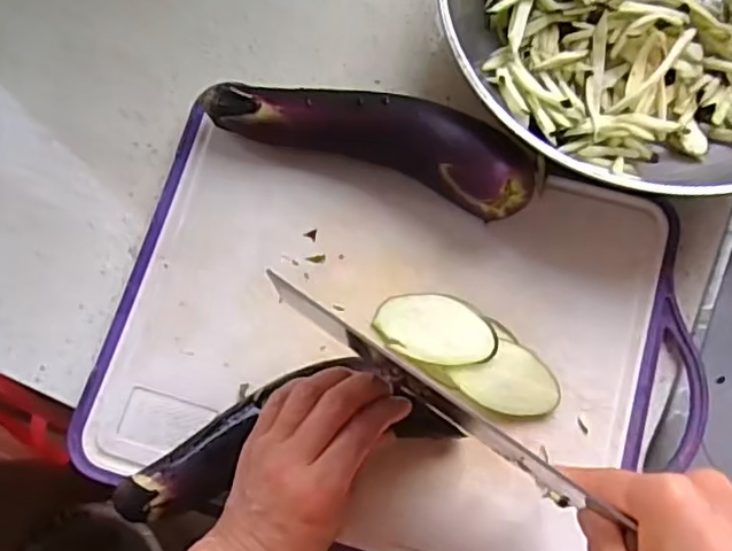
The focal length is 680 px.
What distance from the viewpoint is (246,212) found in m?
0.503

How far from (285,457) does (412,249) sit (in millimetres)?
186

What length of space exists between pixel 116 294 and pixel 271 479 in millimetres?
211

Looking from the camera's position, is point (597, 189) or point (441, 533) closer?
point (441, 533)

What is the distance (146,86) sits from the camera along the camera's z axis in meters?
0.549

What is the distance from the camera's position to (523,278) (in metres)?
0.489

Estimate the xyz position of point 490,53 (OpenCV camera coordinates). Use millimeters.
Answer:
(94, -168, 516)

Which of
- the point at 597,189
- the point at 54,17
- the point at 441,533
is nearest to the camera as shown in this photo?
the point at 441,533

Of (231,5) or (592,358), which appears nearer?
(592,358)

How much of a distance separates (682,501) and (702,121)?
31.9 centimetres

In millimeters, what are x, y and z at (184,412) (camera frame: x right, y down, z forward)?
(-126, 95, 471)

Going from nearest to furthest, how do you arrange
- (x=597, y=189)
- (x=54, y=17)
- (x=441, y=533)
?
(x=441, y=533) → (x=597, y=189) → (x=54, y=17)

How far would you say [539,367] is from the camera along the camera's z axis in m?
0.459

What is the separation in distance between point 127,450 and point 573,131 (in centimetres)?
38.2

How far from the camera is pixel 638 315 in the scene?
0.480 meters

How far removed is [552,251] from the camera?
492mm

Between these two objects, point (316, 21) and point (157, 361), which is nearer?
point (157, 361)

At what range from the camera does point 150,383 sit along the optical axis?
1.567 feet

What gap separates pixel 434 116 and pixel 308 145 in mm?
98

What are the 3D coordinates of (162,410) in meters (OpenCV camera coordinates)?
(-0.141, 0.094, 0.473)

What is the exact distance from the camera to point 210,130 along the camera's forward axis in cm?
51.6

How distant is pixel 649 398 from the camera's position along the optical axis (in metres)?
0.470

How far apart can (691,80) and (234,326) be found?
38.2cm
